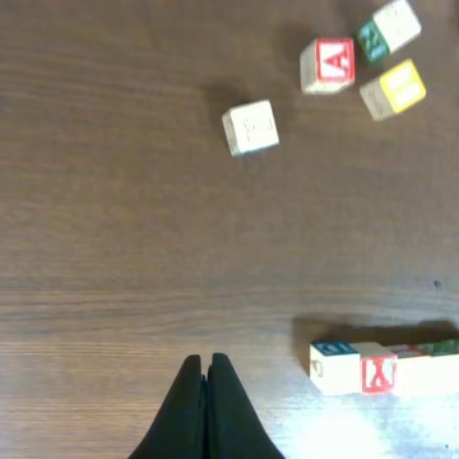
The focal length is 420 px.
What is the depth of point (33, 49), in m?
0.298
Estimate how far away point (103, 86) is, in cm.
30.8
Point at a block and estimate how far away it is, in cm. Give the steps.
Pixel: (327, 58)
Endpoints: (327, 38), (327, 93)
Size in the image = 93 - 38 = 55 px
Actual size ≈ 3.9 cm
Depth = focal length * actual size / size in the image = 420 * 3.9 / 55 = 29.8 cm
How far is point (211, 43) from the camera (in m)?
0.318
